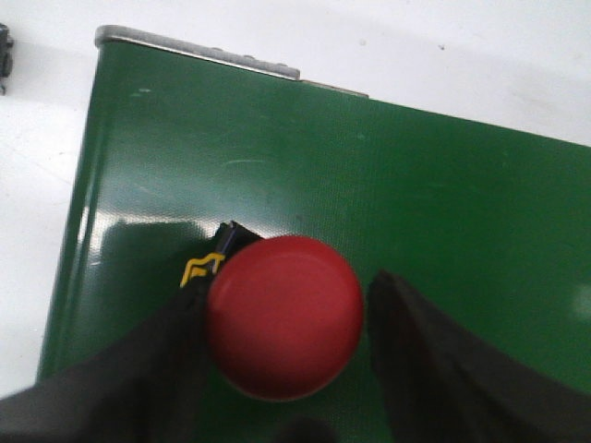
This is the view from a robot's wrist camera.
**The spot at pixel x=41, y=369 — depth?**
6.3 in

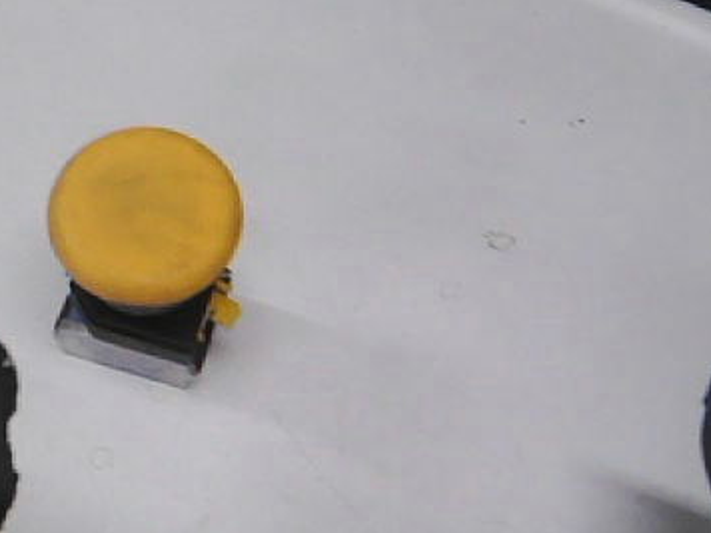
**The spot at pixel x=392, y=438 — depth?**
10.4 in

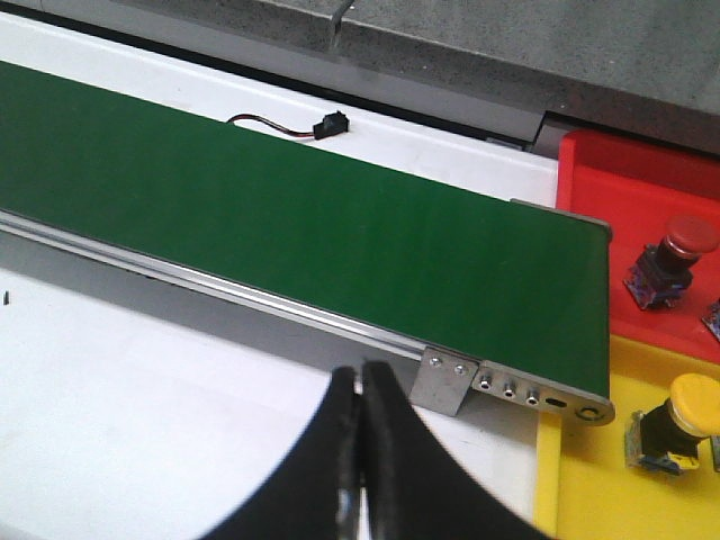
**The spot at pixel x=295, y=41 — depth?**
22.5 in

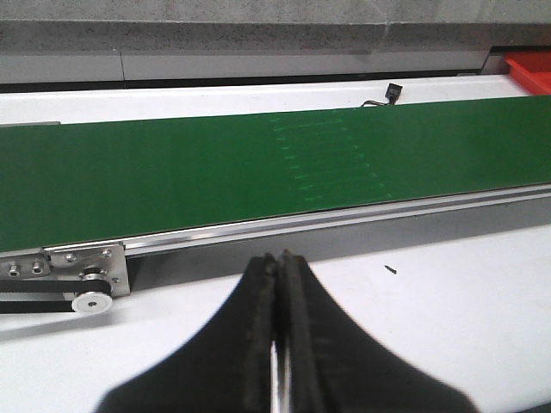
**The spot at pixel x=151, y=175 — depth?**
14.6 in

